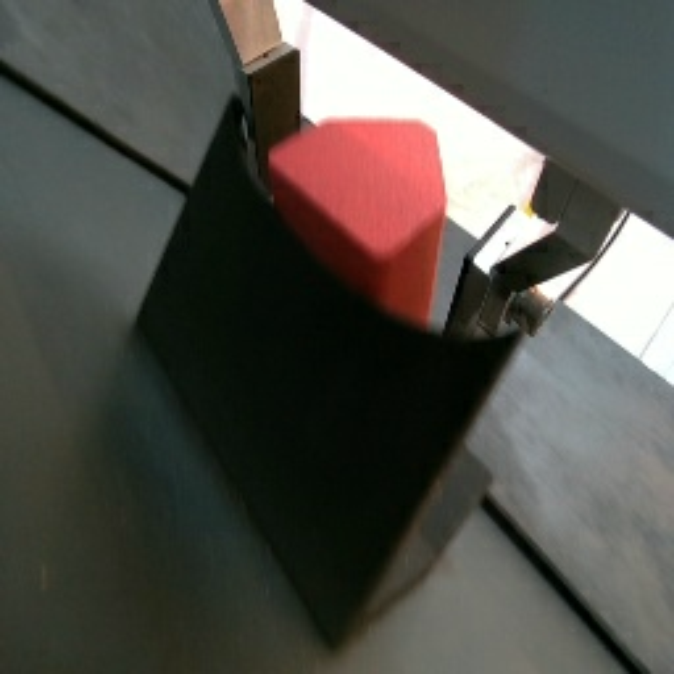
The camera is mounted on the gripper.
Estimate the true distance between point (93,464) and point (135,354). Use inches. Tell me briefly. -> Roughly 2.1 inches.
Let me know the depth of point (101,343). Use inches. Tell me briefly. -> Depth: 5.3 inches.
Camera-to-point (93,464) range, in inches? Tell me briefly. -> 3.8 inches or so.
What's the distance from my viewpoint to point (614,485), in inches? Tell me briefly. -> Depth: 11.9 inches.
how far away is point (251,298) from the camera in this shot
Use inches. Tell me briefly. -> Estimated at 5.2 inches.
